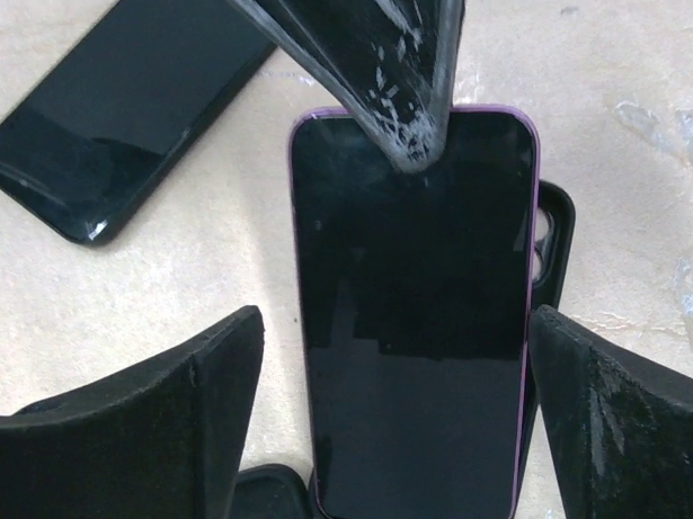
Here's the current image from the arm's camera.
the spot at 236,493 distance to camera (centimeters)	19.1
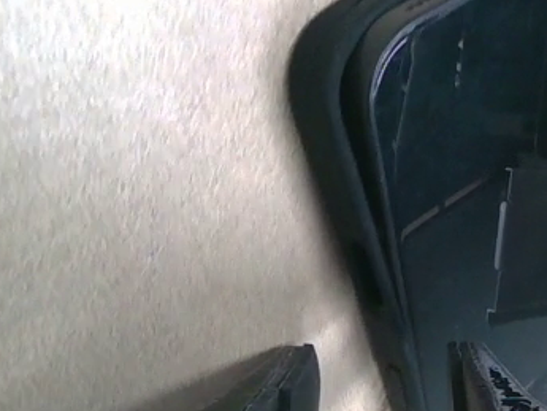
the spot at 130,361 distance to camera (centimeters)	12.2
